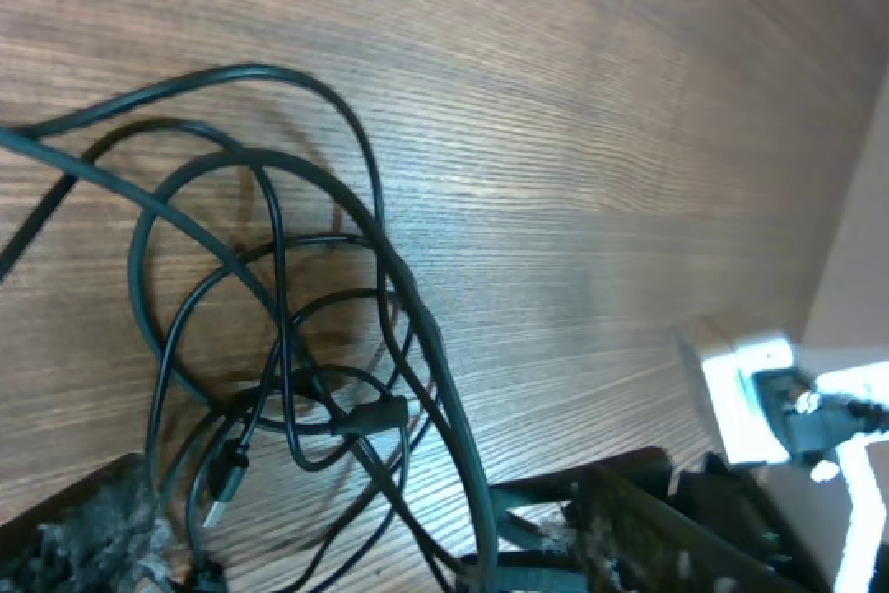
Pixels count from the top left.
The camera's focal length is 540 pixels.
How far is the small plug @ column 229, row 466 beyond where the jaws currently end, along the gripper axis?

68 millimetres.

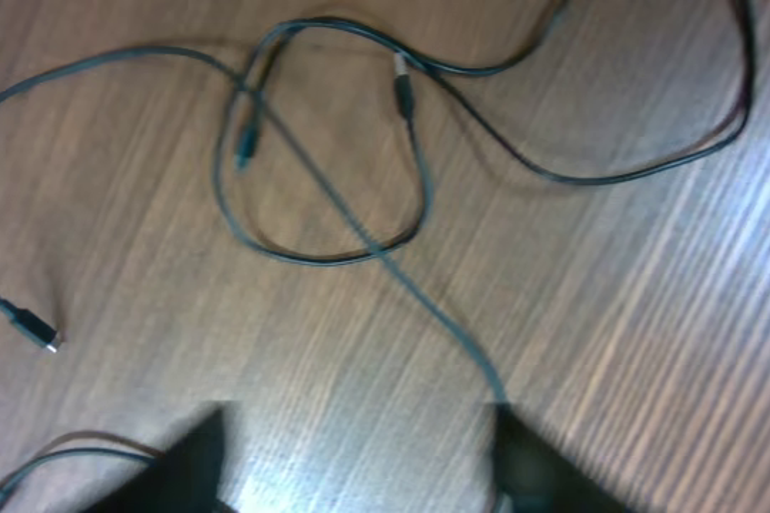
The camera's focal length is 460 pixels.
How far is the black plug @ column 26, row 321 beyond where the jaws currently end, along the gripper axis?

150 millimetres.

